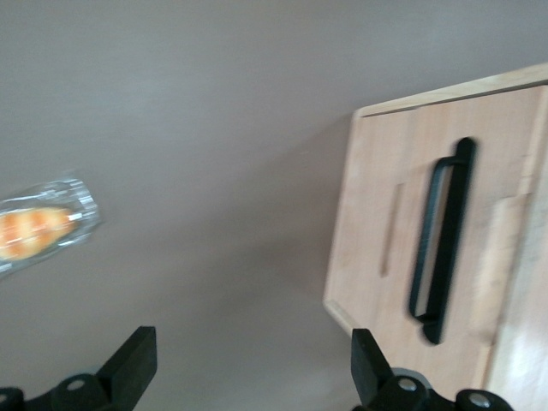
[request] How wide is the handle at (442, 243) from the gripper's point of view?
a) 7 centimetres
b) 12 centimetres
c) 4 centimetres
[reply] c
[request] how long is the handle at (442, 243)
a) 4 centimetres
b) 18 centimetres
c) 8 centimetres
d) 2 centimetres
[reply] b
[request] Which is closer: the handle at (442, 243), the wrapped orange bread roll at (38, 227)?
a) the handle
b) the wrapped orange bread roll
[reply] a
